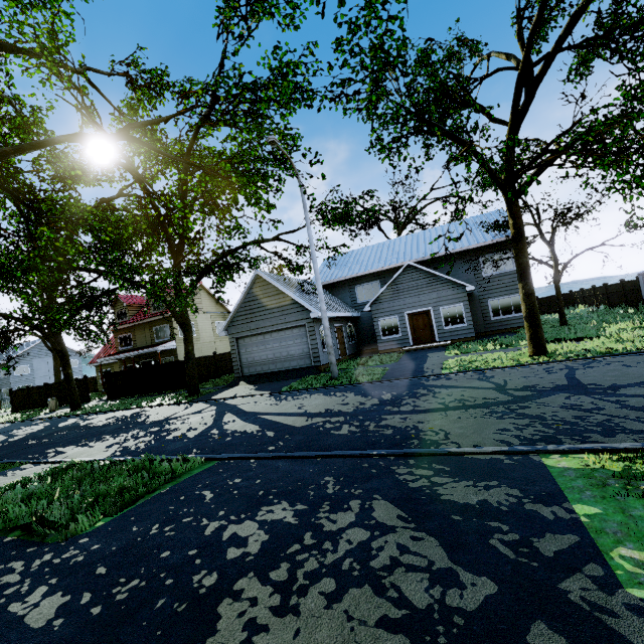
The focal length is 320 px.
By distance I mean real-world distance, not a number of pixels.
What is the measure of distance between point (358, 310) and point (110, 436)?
18.4m

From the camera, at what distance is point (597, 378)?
7371 millimetres

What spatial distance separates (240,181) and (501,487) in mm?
12141

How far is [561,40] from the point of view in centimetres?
983

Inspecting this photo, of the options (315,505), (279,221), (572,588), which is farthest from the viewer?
(279,221)

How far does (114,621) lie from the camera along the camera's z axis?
2518 millimetres

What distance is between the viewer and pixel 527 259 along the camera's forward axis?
37.3 ft

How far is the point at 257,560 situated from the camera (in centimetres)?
294

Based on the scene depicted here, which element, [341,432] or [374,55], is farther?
[374,55]

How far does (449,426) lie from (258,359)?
15.2m

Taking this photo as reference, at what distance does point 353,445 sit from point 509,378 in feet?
18.3

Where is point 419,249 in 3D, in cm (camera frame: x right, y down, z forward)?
(742, -558, 2461)

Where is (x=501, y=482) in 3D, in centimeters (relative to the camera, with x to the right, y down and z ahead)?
(204, 183, 366)

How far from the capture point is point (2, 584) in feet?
10.7

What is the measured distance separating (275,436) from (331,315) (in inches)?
502

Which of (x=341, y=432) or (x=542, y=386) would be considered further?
(x=542, y=386)

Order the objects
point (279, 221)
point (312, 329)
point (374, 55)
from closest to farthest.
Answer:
point (374, 55)
point (279, 221)
point (312, 329)

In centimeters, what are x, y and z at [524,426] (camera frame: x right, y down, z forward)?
(336, 173, 534)

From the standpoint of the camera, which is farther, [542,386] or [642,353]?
[642,353]

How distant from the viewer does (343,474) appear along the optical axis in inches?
182

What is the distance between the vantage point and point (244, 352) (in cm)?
2025

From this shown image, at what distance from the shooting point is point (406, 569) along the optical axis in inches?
99.9

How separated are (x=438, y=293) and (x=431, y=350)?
4245mm
